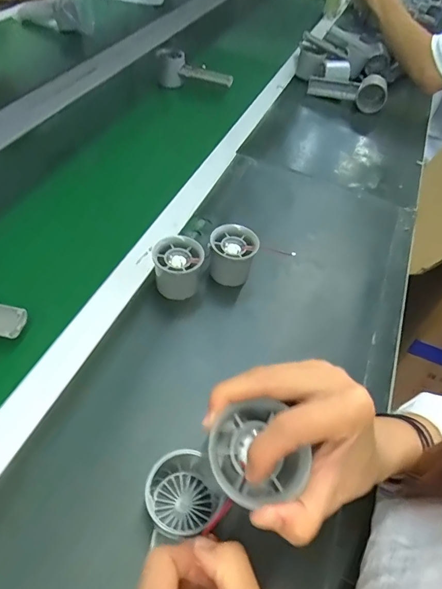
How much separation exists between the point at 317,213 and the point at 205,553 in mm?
517

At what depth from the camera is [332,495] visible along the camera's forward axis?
21.3cm

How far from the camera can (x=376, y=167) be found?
0.72m

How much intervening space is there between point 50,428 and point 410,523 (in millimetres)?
353

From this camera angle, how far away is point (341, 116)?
2.721ft

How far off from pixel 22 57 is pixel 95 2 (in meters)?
0.26

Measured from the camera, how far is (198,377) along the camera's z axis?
467mm

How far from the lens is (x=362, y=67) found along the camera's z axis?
945 mm

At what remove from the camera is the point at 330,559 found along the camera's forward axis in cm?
31.6

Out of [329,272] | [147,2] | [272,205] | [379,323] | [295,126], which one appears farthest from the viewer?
[147,2]

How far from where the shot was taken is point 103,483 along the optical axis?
1.417 ft

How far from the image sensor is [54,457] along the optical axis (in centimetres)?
42.5

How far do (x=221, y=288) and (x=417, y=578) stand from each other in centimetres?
33.8

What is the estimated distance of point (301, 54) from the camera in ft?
2.93

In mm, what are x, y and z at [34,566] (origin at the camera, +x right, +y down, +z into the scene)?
(-173, 253, 374)

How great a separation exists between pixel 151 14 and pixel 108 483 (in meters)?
1.37

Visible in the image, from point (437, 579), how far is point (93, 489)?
1.122 ft

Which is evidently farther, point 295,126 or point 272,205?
point 295,126

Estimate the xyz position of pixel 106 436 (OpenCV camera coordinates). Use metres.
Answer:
(-0.127, 0.157, 0.447)

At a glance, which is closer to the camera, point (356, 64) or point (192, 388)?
point (192, 388)

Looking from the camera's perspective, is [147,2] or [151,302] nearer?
[151,302]

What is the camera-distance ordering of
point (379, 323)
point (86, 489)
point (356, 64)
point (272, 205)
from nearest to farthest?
point (86, 489) → point (379, 323) → point (272, 205) → point (356, 64)

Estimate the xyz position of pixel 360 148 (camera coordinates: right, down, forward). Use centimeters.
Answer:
(25.8, -26.9, 74.5)
